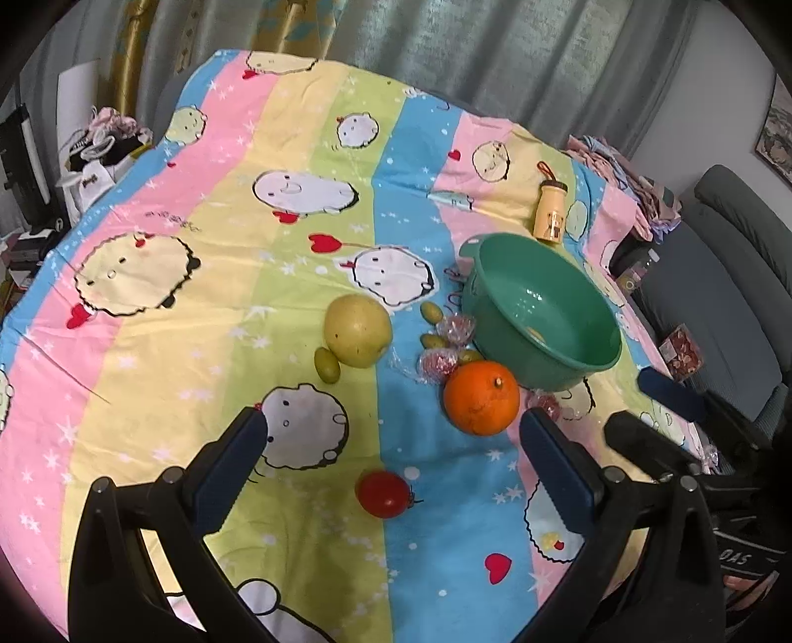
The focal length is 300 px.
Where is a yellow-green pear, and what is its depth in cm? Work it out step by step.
Location: (357, 331)
Endpoints: (358, 293), (358, 368)
Size in pixels = 368 - 293 = 75 px
Real size ~ 6.0 cm
Depth = focal length * real size / size in pixels = 300 * 6.0 / 75 = 24.0 cm
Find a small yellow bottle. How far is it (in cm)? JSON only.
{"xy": [550, 210], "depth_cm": 55.8}
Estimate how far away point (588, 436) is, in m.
0.270
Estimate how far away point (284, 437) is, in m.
0.190
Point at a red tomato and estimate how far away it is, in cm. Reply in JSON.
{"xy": [383, 494], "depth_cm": 16.5}
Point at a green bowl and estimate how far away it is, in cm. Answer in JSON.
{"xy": [524, 297], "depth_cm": 39.5}
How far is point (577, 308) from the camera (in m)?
0.367
